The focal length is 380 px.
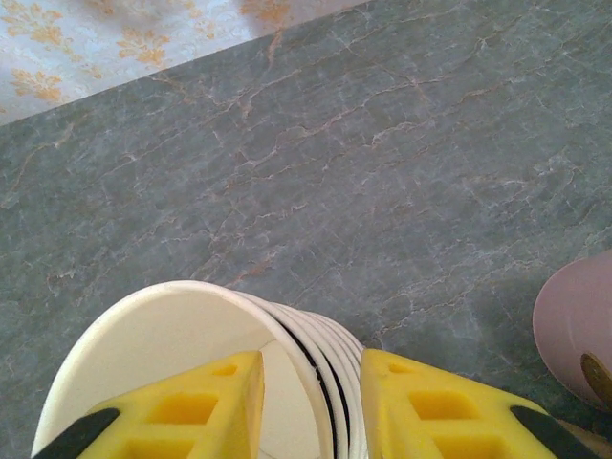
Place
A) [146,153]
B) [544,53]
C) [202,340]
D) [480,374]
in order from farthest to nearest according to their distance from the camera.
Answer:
[146,153]
[544,53]
[480,374]
[202,340]

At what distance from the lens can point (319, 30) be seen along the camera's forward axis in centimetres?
38.4

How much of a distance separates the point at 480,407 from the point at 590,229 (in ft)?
0.905

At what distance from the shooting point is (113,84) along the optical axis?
1.444ft

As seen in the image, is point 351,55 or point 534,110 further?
point 351,55

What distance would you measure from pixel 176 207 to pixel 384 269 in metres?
0.214

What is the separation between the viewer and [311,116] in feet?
1.182

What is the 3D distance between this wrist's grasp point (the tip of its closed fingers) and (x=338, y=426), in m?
0.022

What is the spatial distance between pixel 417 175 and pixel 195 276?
22.0 cm

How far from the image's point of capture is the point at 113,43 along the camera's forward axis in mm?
387

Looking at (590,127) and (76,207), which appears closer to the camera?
(590,127)

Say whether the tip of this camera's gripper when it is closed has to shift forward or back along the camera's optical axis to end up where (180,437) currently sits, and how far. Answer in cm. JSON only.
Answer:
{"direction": "back", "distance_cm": 3.6}

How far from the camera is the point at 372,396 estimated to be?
0.077 metres

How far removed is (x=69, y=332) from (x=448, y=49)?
457 mm

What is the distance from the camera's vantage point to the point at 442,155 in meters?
0.316

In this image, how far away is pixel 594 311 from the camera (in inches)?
6.73

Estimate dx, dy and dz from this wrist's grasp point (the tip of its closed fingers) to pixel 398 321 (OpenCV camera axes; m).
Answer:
(0.069, 0.039, 0.199)

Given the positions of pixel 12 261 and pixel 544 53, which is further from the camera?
pixel 12 261

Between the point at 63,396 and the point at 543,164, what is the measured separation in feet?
1.086

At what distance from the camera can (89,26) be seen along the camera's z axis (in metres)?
0.365

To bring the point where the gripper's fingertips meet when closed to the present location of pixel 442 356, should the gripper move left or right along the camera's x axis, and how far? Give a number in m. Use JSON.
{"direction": "right", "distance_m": 0.098}

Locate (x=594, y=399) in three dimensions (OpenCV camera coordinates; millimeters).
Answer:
(164, 99, 213)

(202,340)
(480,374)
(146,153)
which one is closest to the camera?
(202,340)

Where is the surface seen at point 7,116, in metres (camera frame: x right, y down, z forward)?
(-0.382, -0.139, 0.468)

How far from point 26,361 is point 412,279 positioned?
0.390 m

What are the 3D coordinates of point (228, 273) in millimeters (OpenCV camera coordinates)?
(-75, 43, 341)

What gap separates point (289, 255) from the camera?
33.0cm
